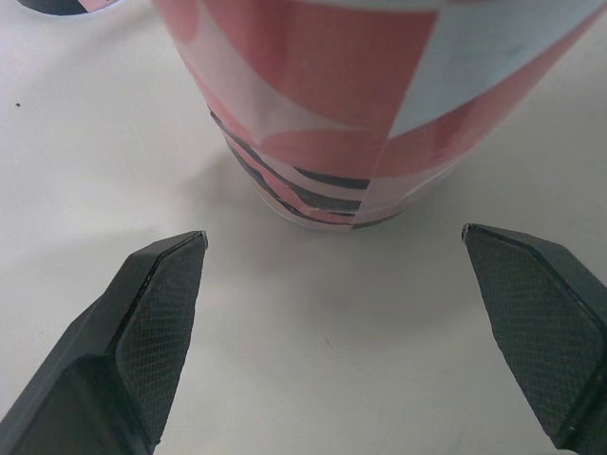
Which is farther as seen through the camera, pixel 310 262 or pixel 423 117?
pixel 310 262

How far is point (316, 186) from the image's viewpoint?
8.2 cm

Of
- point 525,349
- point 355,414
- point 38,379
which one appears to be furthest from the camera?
point 355,414

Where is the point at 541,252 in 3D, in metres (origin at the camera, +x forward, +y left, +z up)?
(0.073, -0.047, -0.005)

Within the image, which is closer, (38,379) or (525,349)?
(38,379)

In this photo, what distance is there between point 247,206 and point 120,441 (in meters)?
0.07

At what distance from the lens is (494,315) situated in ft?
0.28

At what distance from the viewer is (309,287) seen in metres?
0.11

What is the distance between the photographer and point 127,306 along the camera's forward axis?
6.3 cm

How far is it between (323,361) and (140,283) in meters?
0.06

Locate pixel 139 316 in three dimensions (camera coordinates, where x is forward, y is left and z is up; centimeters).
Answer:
(6.3, 2.8, -1.5)

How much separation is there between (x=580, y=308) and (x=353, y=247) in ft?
0.20

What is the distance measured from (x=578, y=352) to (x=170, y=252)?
0.254ft

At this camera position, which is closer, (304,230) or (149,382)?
(149,382)

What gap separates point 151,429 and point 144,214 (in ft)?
0.25

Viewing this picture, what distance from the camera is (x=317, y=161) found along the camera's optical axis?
0.07 m

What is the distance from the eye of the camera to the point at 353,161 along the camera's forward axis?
71 millimetres

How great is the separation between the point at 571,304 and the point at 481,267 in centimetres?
2.9

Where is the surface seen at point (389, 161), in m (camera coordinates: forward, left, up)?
(0.072, -0.017, 0.013)

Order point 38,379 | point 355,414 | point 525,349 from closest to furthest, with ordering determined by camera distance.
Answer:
point 38,379, point 525,349, point 355,414

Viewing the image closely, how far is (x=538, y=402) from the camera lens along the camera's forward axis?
7.1 cm

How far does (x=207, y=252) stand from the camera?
4.66 inches

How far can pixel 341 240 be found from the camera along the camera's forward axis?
0.381 ft
